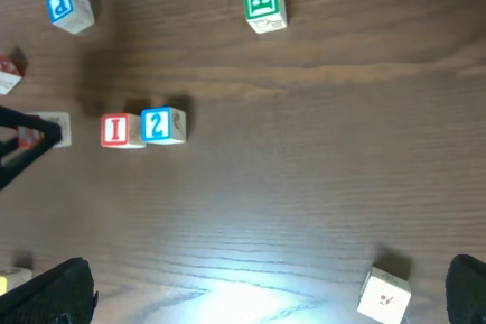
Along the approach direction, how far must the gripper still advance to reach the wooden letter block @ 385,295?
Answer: Along the tool axis, the wooden letter block @ 385,295 sits beyond the tool tip by 12.8 cm.
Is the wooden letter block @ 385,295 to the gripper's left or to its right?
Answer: Aligning the TCP with the wooden letter block @ 385,295 requires a shift to the right.
